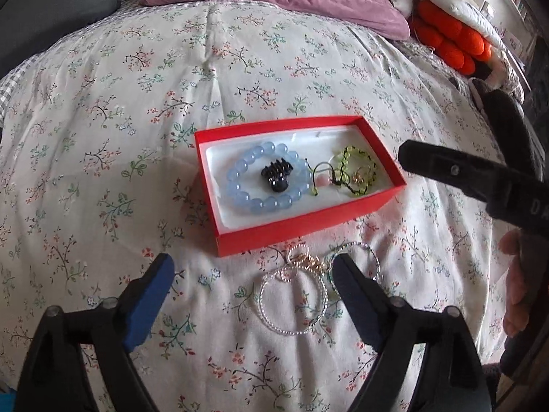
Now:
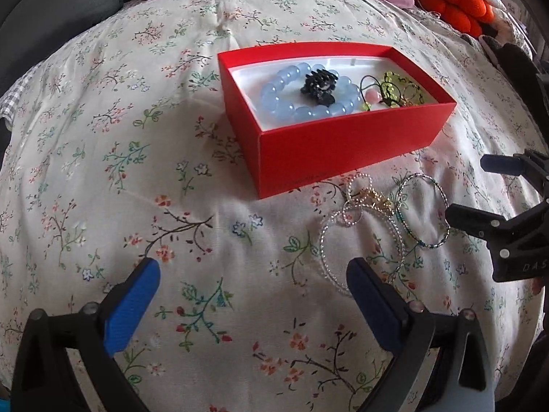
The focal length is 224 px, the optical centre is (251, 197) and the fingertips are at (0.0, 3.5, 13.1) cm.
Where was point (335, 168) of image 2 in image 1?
[280, 239]
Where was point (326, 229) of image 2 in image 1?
[266, 283]
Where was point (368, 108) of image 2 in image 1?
[316, 192]
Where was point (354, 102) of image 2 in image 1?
[302, 191]
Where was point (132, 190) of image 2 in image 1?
[123, 240]
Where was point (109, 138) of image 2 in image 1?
[101, 184]
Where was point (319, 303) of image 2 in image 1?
[254, 335]
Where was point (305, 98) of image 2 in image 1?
[263, 181]
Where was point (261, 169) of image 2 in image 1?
[219, 247]
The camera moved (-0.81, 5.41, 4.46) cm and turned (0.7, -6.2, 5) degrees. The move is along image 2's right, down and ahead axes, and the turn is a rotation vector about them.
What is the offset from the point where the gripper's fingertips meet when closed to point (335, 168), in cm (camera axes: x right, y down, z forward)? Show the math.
Match in image 1: (280, 239)
Lens distortion: small
Without the rotation = (280, 239) rotated by (-0.7, 6.2, -5) degrees = (309, 239)
Shift in y = 239 - 168 = 71 px
Pixels from centre = 239 - 197 = 42 px
Depth = (focal length · move down - pixels from centre · move ahead) / shift = (224 · 5.41 - 42 · 4.46) / 71 = (1211.84 - 187.32) / 71 = 1024.52 / 71 = 14.4 cm
Right of the camera ≈ 5.7 cm
Down from the camera ≈ -2.0 cm
From the fingertips = (right, down, depth) - fingertips = (5.7, -2.0, 14.4) - (0.0, 3.5, 13.1) = (5.7, -5.5, 1.3) cm
Between the fingers? no
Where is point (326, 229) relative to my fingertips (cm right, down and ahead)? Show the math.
Match in image 1: (266, 283)
Lens distortion: too large to triangulate
Depth by eye ≈ 13.2 cm
Right of the camera ≈ 4.6 cm
Down from the camera ≈ 2.0 cm
From the fingertips = (right, down, depth) - fingertips = (4.6, 2.0, 13.2) - (0.0, 3.5, 13.1) = (4.6, -1.5, 0.1) cm
Between the fingers? maybe
